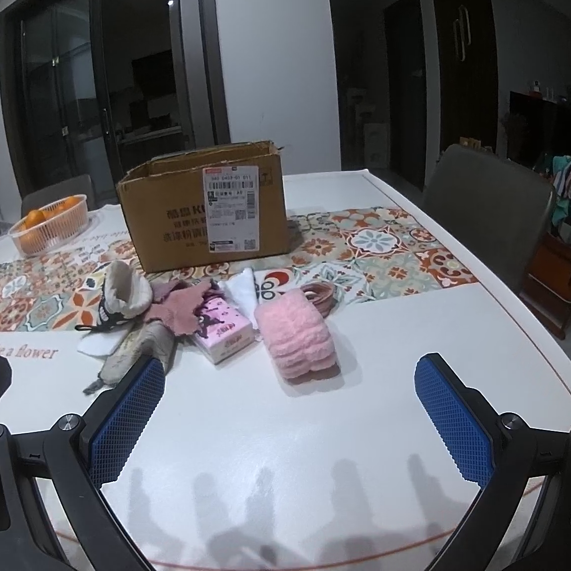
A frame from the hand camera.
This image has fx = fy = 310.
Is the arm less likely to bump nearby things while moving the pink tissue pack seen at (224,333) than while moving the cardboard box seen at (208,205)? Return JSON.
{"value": "yes"}
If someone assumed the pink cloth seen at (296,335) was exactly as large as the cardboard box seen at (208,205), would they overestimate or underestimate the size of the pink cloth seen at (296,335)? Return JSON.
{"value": "overestimate"}
